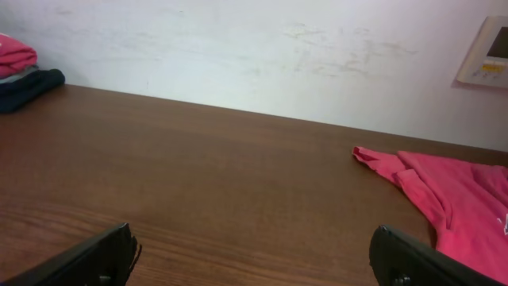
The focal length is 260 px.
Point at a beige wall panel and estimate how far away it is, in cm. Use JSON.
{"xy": [486, 51], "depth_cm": 48.6}
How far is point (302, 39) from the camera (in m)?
0.539
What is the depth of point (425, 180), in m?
0.415
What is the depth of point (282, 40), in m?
0.546
